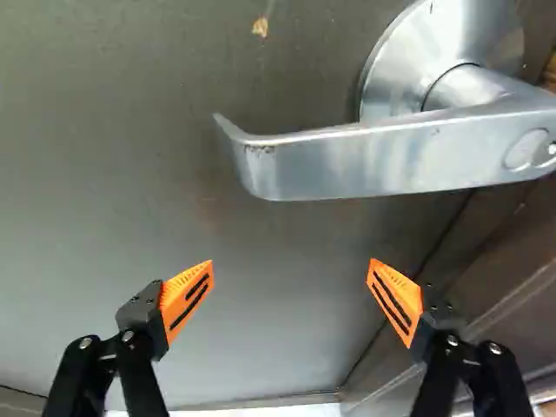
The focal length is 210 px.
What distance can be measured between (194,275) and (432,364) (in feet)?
0.480

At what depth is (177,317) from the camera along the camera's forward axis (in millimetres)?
133

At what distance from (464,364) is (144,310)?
165 millimetres

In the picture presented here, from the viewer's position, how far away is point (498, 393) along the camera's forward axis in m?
0.079

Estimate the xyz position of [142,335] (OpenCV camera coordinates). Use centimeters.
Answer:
(-7.4, 6.1, 10.4)

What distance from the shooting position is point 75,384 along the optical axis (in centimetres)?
7.9

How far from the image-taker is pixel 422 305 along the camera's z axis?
12.1 centimetres

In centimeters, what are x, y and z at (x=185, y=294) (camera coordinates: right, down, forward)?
(-7.0, 5.3, 14.3)

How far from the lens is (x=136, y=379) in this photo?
0.084 metres

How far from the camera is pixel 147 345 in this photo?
0.102 m

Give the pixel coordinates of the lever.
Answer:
(365,165)

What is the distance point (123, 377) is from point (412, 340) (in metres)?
0.146

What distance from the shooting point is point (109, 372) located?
0.101m

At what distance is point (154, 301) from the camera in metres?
0.115
